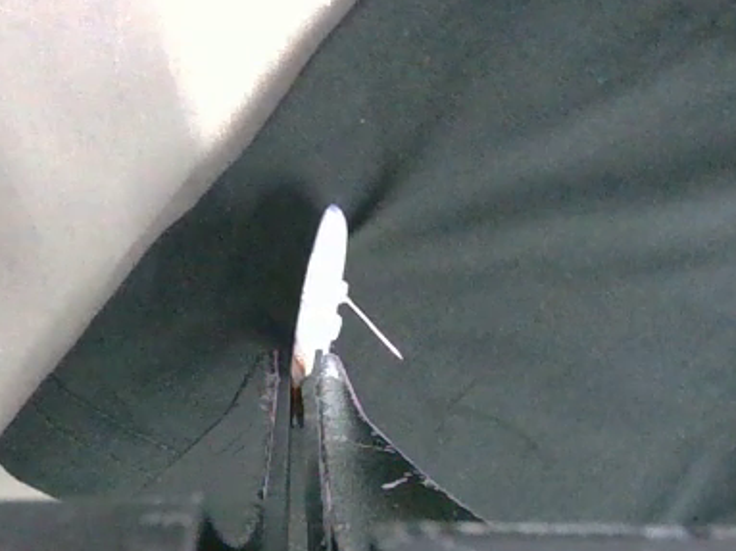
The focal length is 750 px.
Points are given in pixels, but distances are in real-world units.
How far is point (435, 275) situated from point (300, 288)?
0.108 feet

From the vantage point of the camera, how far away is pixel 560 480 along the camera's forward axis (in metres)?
0.213

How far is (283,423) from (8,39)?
8.1cm

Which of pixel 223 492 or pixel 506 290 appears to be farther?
pixel 506 290

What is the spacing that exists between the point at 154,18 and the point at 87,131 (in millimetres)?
24

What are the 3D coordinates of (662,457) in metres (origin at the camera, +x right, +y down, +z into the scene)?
(0.085, 0.053, 0.226)

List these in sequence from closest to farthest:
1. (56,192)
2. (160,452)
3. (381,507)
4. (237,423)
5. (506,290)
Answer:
(381,507) < (237,423) < (56,192) < (160,452) < (506,290)

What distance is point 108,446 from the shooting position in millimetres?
153

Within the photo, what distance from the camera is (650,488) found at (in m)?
0.229

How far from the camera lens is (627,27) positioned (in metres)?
0.174

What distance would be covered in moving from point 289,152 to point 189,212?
2.3cm

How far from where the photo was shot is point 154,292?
0.478 ft

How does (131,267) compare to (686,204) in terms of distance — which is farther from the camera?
(686,204)

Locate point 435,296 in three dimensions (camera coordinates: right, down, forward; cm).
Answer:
(1.5, 0.5, 17.6)

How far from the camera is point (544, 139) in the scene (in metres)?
0.175

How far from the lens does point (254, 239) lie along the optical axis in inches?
5.94

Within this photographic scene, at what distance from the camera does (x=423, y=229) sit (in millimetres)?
169

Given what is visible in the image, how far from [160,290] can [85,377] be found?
23 millimetres

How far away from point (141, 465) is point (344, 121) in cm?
8.5

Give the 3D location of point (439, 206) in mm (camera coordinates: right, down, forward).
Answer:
(15, -15, 169)

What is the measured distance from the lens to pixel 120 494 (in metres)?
0.157

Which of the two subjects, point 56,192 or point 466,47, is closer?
point 56,192

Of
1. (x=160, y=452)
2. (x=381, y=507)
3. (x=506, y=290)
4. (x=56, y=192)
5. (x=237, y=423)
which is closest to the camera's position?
(x=381, y=507)
